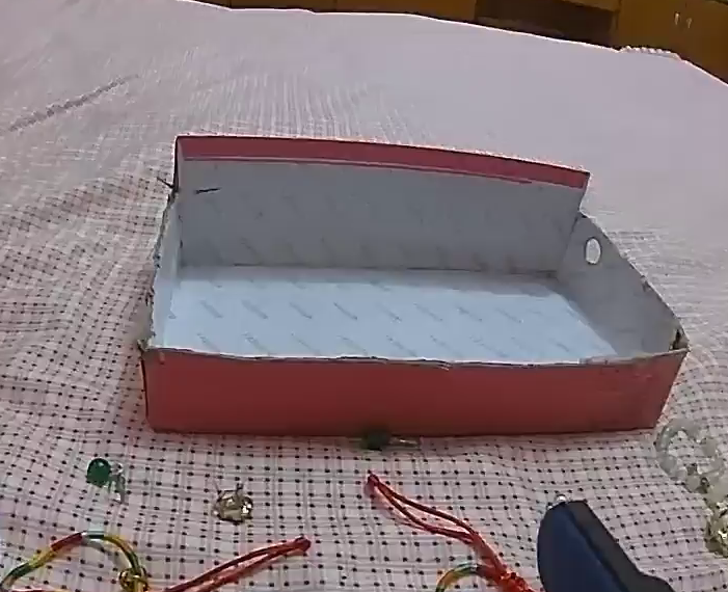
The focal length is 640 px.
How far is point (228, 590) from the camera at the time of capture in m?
0.191

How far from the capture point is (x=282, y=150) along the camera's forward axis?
35.0 cm

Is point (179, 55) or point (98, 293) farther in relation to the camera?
point (179, 55)

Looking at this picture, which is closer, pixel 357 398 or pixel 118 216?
pixel 357 398

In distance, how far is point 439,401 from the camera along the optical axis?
0.858 ft

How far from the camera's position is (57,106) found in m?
0.597

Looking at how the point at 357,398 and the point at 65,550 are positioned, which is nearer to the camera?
the point at 65,550

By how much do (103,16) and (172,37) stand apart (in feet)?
0.513

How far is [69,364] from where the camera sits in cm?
27.8

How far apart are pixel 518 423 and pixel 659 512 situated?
77 millimetres

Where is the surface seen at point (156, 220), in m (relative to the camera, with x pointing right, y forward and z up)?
(-0.138, 0.412, 0.052)

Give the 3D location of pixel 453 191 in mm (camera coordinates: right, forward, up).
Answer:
(55, 381, 63)

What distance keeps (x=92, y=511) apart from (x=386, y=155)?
24.9cm

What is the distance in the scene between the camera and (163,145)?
1.719ft

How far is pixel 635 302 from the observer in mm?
349

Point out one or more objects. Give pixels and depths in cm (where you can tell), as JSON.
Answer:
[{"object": "bed", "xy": [375, 87], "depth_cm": 78.0}, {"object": "red box", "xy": [406, 399], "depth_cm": 25.8}, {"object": "green-stone ring", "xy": [102, 474]}]

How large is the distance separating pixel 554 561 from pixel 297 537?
13.9 centimetres

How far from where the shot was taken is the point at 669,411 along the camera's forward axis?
309 millimetres
